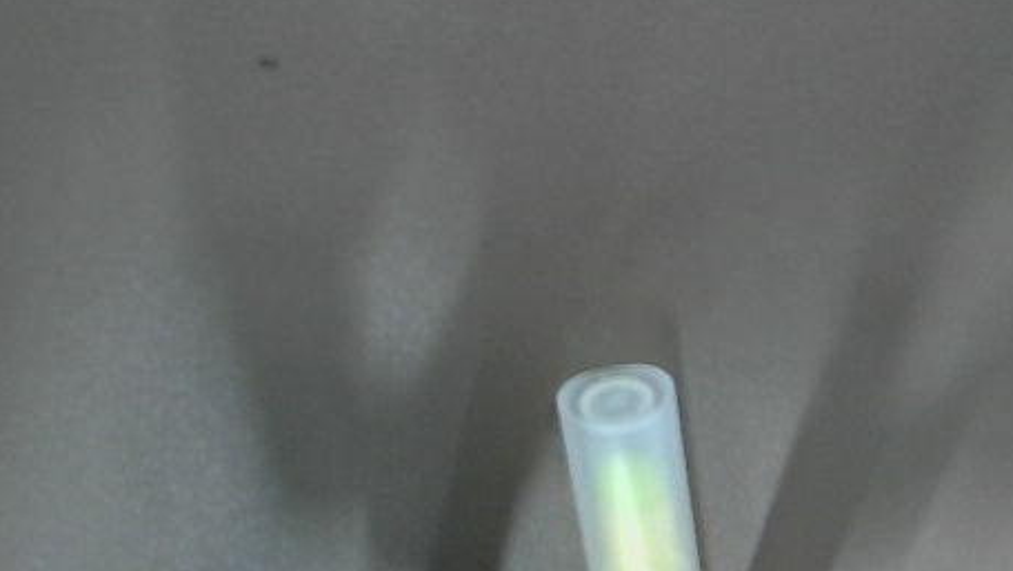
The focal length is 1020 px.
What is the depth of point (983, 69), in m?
0.130
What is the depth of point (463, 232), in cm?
13.4
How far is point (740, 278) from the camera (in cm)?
13.8
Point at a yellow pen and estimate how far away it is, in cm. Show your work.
Location: (618, 418)
Edge pixels: (582, 534), (692, 518)
Size in pixels = sqrt((692 - 582)^2 + (534 - 518)^2) = 111 px
Actual size: about 1.5 cm
Depth = focal length * actual size / size in pixels = 1020 * 1.5 / 111 = 13.8 cm
